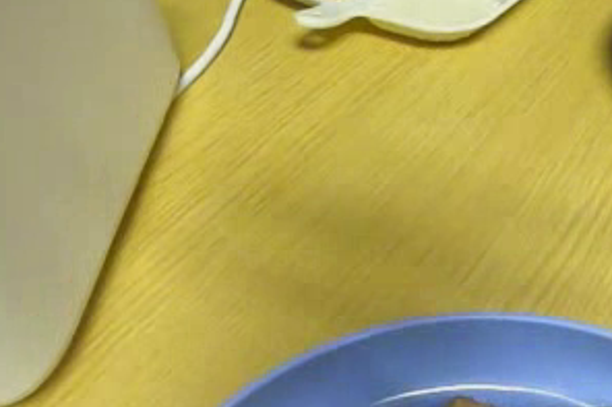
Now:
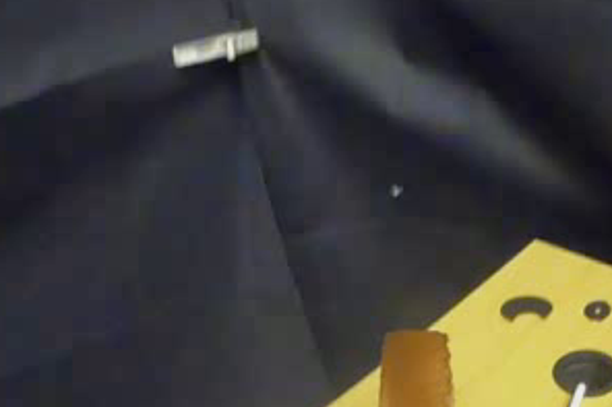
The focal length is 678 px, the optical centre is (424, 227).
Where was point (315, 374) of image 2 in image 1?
hidden
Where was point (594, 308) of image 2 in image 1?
out of view
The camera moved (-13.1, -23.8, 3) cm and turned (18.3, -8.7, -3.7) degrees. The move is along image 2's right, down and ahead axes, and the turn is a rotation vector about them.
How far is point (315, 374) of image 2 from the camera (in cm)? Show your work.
Match in image 1: hidden, so can't triangulate
Depth by eye ≈ 95.0 cm
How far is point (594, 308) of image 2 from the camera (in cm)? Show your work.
Match in image 1: out of view, so can't triangulate
Depth by eye ≈ 59.7 cm
